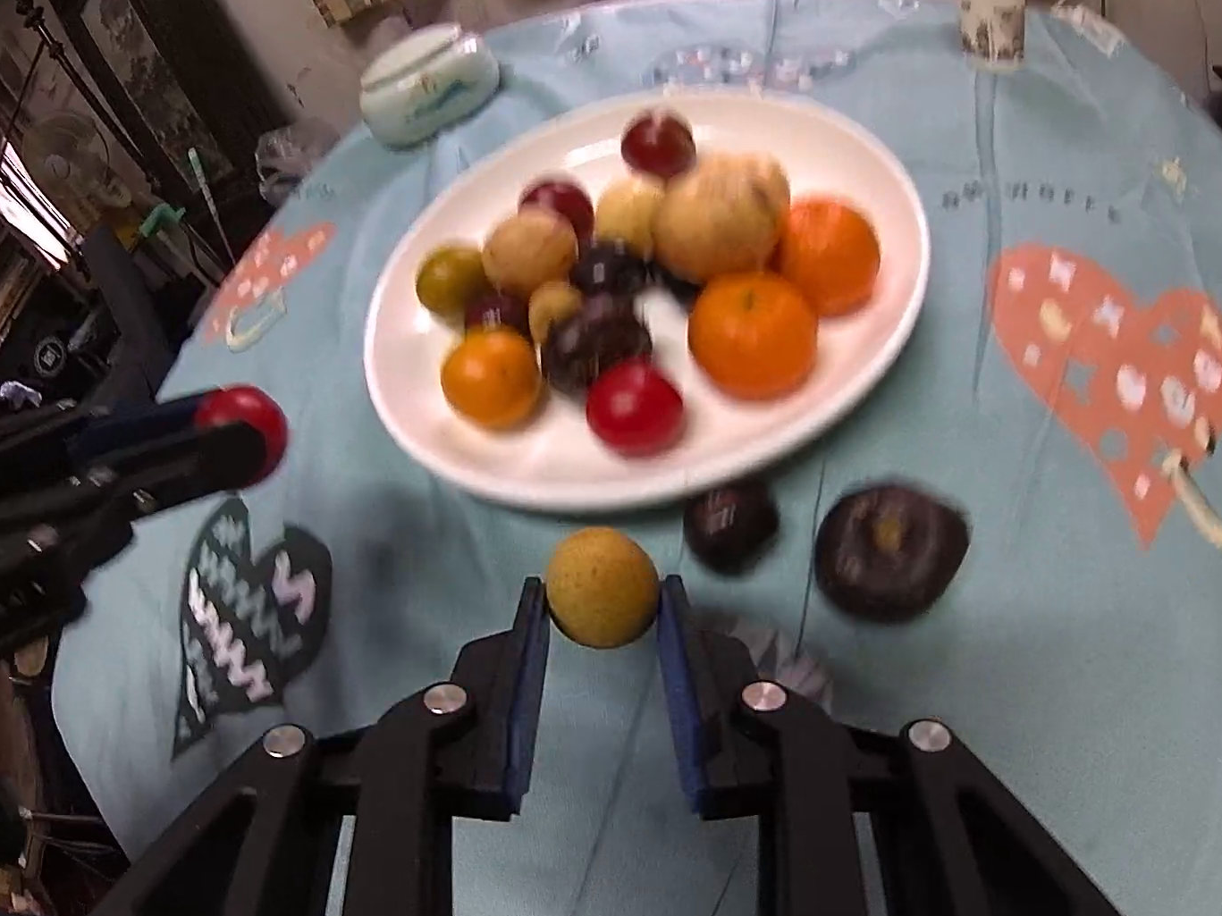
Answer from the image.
Question: In terms of actual physical length, which is longer, the dark purple fruit located at column 889, row 550 or the speckled yellow fruit located at column 601, row 583?
a: the speckled yellow fruit
b: the dark purple fruit
Answer: b

Question: The location of the plate located at column 551, row 466: how do I move the dark purple fruit located at column 889, row 550 there, using the camera's left/right, up/down and forward/back?
a: 10.0 cm to the right, 2.3 cm down, 6.2 cm forward
b: 10.0 cm to the right, 2.3 cm up, 6.2 cm forward
c: 10.0 cm to the left, 2.3 cm down, 6.2 cm forward
d: 10.0 cm to the left, 2.3 cm up, 6.2 cm forward
Answer: d

Question: Going by the photo, to move the red tomato located at column 636, row 409 to where the dark purple fruit located at column 889, row 550 is, would you go right or left?
a: right
b: left
Answer: a

Question: Using the wrist camera's axes, express the position of the red fruit located at column 660, row 147 relative to the dark purple fruit located at column 889, row 550 as left/right, up/down and forward/back distances.
a: 5.3 cm to the right, 18.0 cm down, 10.4 cm forward
b: 5.3 cm to the left, 18.0 cm down, 10.4 cm forward
c: 5.3 cm to the right, 18.0 cm up, 10.4 cm forward
d: 5.3 cm to the left, 18.0 cm up, 10.4 cm forward
Answer: d

Question: Given a maximum jaw aperture of 1.5 cm, is the red tomato located at column 636, row 409 narrow enough to be grasped between the jaws?
a: Yes
b: No
Answer: b

Question: Judging by the photo, is the speckled yellow fruit located at column 601, row 583 more to the left or more to the right than the dark purple fruit located at column 889, row 550?
a: left
b: right
Answer: a

Question: quick one: in the image, would the red tomato located at column 636, row 409 go down or up to get to the red fruit located at column 660, row 147?
a: down
b: up
Answer: b

